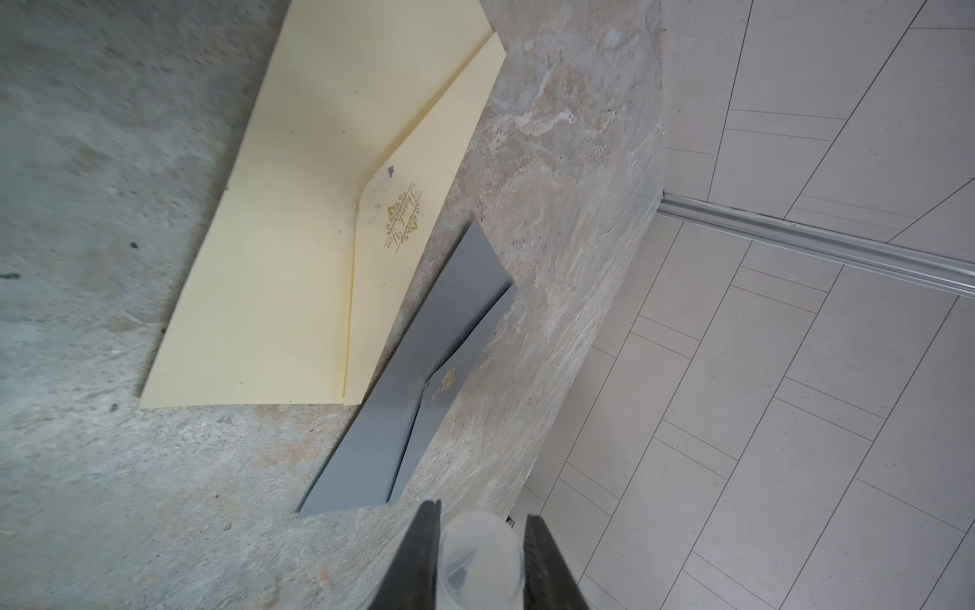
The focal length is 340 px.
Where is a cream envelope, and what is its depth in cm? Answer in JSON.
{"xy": [381, 74], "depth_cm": 15.1}
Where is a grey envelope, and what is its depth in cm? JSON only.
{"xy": [357, 479], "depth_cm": 25.3}
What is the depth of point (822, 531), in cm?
54.5
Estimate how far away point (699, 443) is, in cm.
63.9
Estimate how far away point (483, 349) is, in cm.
33.7
